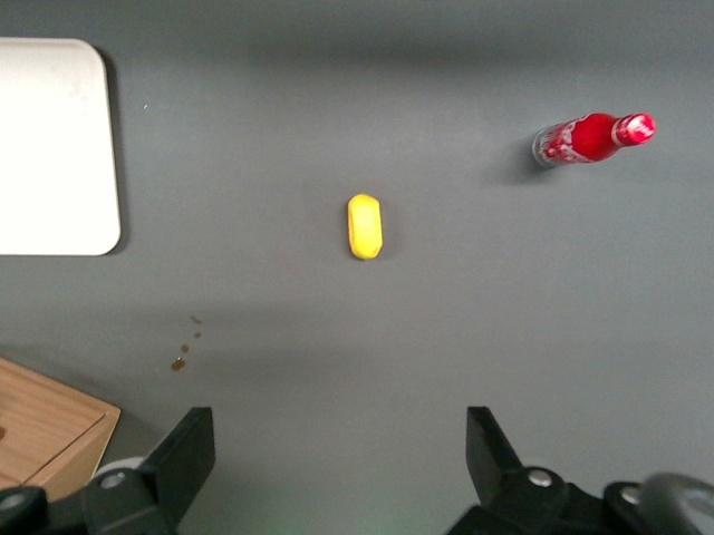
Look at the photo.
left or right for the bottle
right

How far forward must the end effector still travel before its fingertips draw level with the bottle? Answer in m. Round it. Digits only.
0.31

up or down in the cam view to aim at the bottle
up

